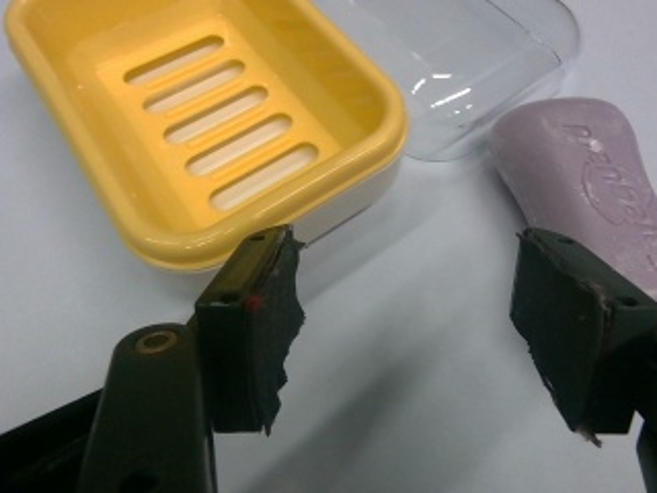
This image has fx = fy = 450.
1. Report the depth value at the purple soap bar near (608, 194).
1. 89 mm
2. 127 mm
2
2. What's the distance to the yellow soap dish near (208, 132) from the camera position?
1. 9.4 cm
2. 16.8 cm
2
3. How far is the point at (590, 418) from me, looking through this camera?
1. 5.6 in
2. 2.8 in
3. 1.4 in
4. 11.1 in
2
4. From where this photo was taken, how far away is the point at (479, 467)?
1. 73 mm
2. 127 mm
2
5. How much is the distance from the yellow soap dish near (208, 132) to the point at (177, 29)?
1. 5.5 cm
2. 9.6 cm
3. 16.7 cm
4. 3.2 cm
1
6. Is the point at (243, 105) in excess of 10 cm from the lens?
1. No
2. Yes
2
